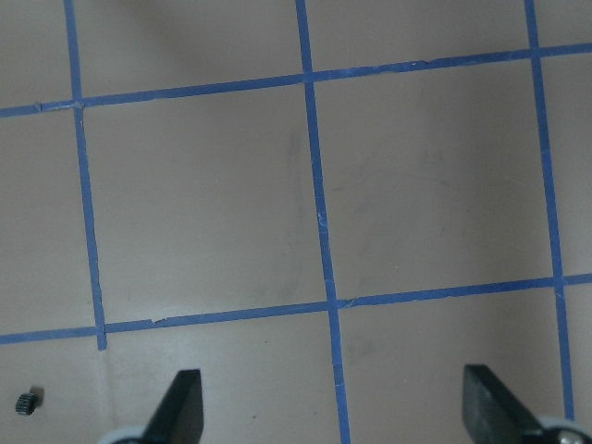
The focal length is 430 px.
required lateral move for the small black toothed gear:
left
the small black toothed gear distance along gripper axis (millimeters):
272
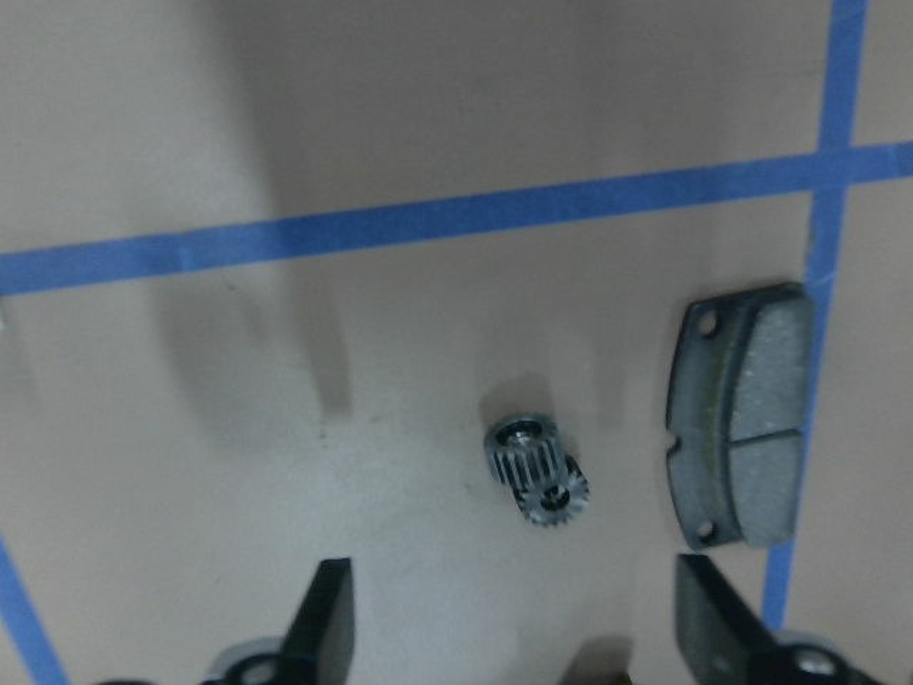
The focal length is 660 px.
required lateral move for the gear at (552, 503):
right
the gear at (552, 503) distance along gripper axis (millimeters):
38
